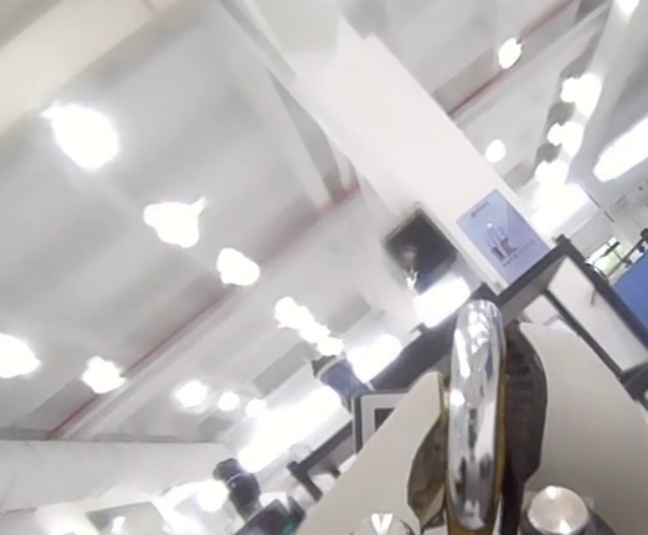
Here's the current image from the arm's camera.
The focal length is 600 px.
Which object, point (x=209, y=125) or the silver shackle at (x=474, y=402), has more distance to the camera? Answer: point (x=209, y=125)
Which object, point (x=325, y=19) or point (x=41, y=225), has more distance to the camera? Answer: point (x=41, y=225)
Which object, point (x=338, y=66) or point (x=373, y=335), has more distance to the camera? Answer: point (x=373, y=335)
